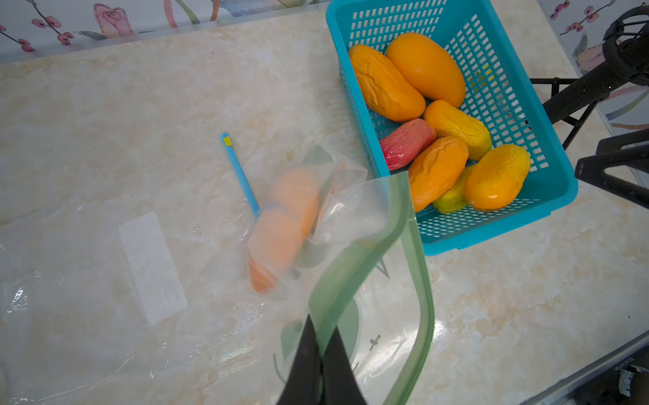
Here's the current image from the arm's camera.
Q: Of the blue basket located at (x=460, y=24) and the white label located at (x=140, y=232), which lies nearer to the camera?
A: The white label.
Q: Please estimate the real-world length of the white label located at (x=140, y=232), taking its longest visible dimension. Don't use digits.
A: One hundred thirty-six millimetres.
